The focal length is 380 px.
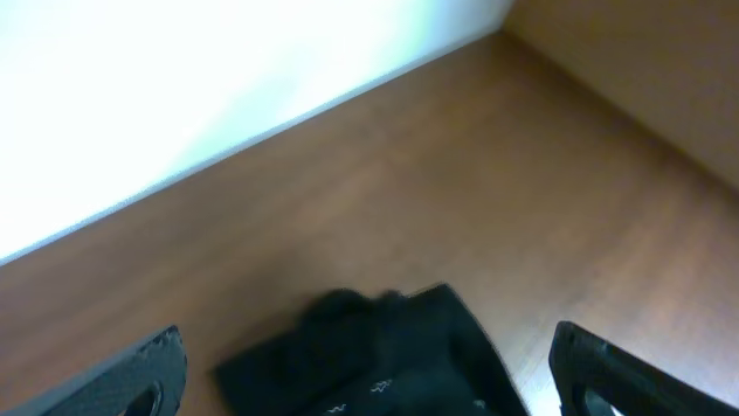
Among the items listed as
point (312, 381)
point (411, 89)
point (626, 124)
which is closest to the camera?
point (312, 381)

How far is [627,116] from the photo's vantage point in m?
0.72

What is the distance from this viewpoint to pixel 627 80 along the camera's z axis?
2.315 ft

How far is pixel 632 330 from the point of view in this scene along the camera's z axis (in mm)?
458

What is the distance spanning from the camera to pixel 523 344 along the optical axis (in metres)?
0.42

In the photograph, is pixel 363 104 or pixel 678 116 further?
pixel 678 116

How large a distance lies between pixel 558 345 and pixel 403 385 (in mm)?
252

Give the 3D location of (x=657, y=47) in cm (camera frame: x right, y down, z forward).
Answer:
(49.9, -27.8, 65.0)

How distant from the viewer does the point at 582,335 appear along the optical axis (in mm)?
82

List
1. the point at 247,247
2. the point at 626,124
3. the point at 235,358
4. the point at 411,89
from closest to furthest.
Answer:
1. the point at 235,358
2. the point at 247,247
3. the point at 411,89
4. the point at 626,124

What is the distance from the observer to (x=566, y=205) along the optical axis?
55.5 centimetres

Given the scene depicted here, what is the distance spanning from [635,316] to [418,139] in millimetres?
367

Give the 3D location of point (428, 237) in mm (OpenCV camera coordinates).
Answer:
(74, 37, 475)

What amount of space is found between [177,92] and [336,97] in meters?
0.24

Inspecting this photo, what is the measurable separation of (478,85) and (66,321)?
0.67 m

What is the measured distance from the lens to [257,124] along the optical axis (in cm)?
46.9

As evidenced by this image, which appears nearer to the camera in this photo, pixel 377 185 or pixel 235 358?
pixel 235 358

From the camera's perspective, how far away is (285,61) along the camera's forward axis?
426 mm

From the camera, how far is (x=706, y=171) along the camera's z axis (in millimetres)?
671

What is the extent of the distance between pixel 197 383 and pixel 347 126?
1.227 feet

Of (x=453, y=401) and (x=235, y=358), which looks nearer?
(x=453, y=401)

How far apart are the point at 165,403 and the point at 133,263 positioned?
1.174 feet

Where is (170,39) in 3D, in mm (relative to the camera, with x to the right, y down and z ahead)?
(-167, -141, 316)
